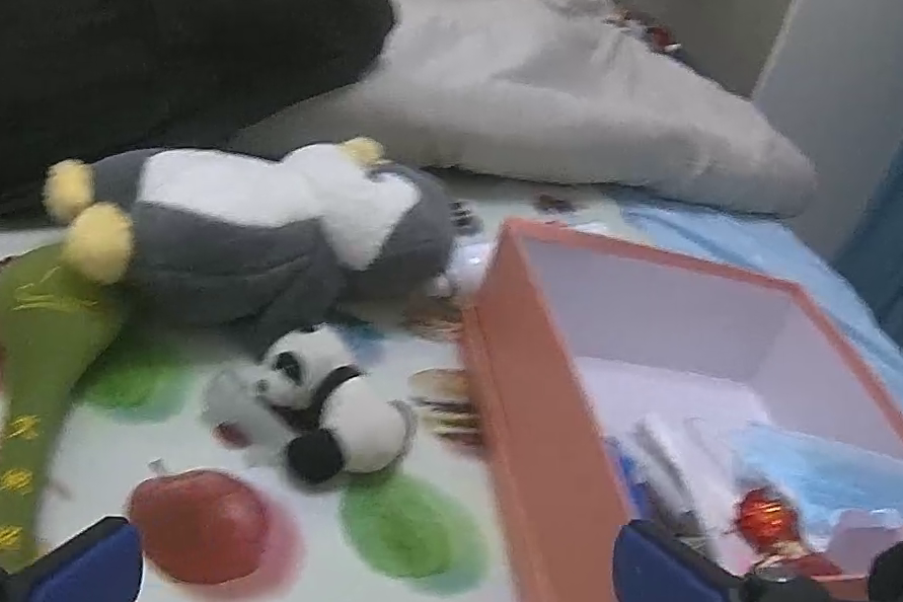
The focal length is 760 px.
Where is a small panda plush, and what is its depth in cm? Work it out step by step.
Position in the image: (350, 430)
Opposite edges: (266, 353), (377, 471)
Span in pixels = sqrt((377 - 266)^2 + (471 - 353)^2) = 162 px
Actual span ≈ 10.2 cm
Depth = focal length * actual span / span in pixels = 760 * 10.2 / 162 = 47.9 cm
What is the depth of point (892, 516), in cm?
46.0
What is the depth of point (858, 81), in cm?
184.1
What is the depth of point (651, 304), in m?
0.622
